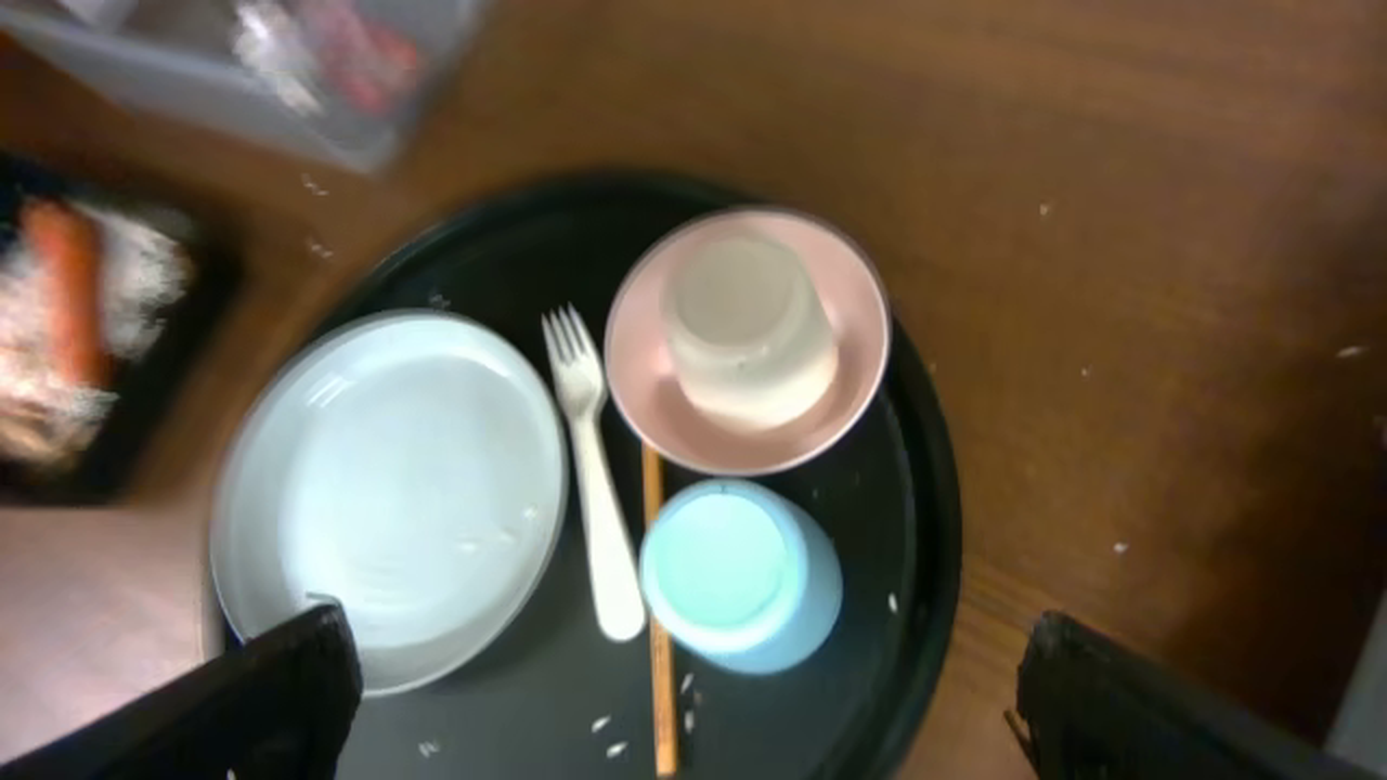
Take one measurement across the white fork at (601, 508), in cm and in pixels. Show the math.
Actual size ≈ 17.5 cm
Opposite edges: (564, 307), (626, 640)
Apparent size = √((626 - 564)² + (640 - 307)²) = 339 px
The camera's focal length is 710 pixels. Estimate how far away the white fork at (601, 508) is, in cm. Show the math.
Depth = focal length · actual size / apparent size = 710 · 17.5 / 339 = 36.7 cm
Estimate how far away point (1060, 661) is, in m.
0.09
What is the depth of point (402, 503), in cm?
36.6
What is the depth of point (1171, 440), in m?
0.30
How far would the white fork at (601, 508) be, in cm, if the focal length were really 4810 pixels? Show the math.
Depth = focal length · actual size / apparent size = 4810 · 17.5 / 339 = 248.3 cm
